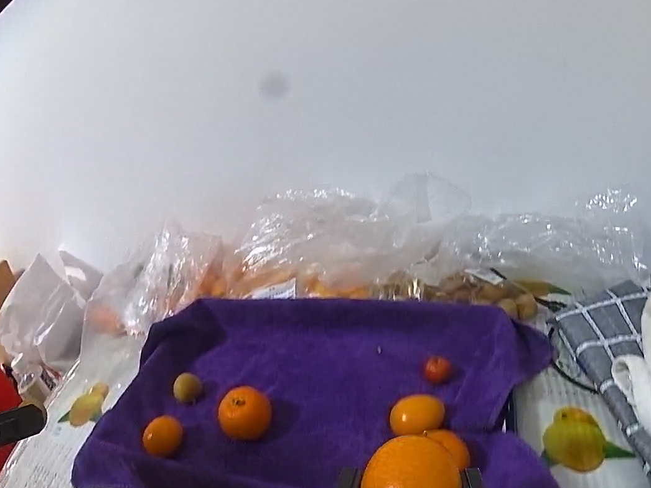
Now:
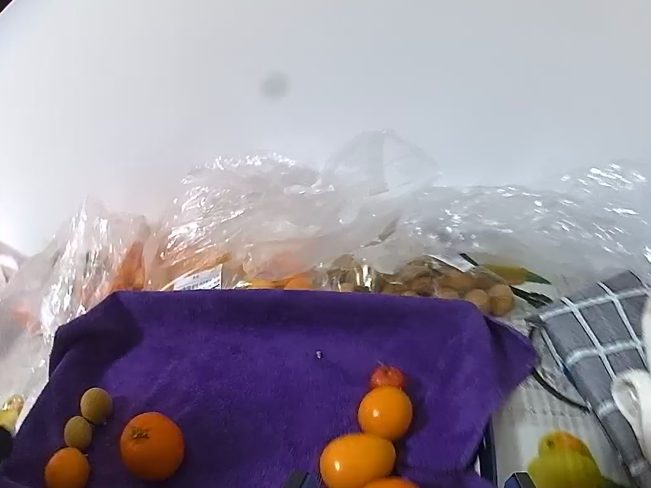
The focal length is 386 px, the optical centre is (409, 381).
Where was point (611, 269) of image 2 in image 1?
[616, 279]
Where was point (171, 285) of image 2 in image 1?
[251, 294]
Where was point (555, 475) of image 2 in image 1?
[567, 440]
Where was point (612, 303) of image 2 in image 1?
[615, 305]
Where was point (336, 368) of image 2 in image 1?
[393, 359]
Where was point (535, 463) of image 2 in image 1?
[551, 430]
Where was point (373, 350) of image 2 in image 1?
[423, 346]
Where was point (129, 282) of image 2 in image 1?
[209, 291]
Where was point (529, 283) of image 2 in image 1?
[552, 294]
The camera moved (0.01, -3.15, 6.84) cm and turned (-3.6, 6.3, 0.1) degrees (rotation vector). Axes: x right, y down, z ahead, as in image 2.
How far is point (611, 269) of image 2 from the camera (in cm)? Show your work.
In image 1: (616, 279)
Lens distortion: too large to triangulate
Depth ~ 28.2 cm
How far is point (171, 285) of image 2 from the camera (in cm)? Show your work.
In image 1: (251, 294)
Lens distortion: too large to triangulate
Depth ~ 29.2 cm
